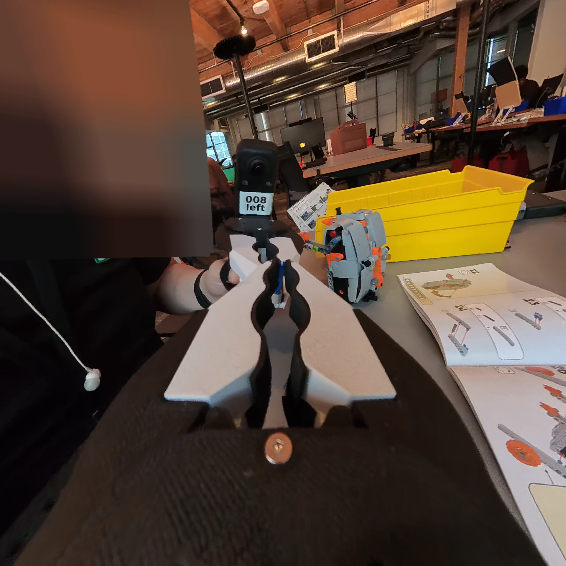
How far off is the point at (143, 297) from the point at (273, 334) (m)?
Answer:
approx 0.192 m
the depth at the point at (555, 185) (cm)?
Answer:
223.1 cm.
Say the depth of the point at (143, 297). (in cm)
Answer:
Approximately 33.6 cm.
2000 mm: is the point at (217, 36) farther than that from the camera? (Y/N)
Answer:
Y.
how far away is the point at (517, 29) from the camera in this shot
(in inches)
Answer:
It's 191.3 in away.
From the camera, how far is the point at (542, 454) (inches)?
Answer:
The depth is 5.7 in.
